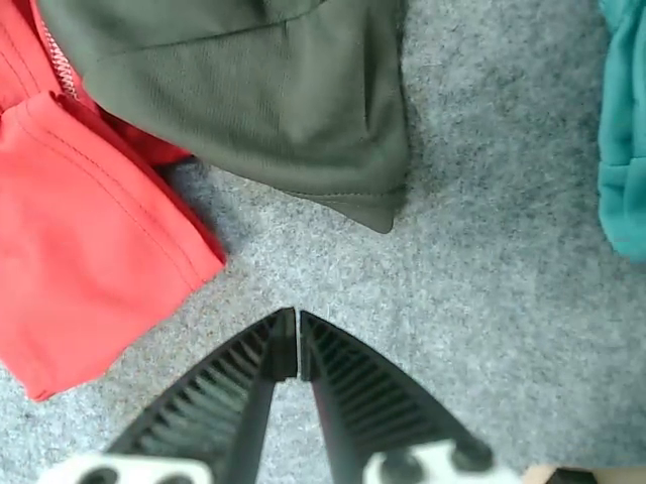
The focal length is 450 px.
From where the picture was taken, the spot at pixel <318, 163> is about 16 centimeters away.
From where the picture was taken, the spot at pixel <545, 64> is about 16 centimeters away.
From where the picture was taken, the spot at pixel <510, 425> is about 18 centimeters away.
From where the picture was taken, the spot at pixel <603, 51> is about 16 centimeters away.
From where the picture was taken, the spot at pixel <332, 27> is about 15 centimeters away.
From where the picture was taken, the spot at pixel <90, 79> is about 16 centimeters away.
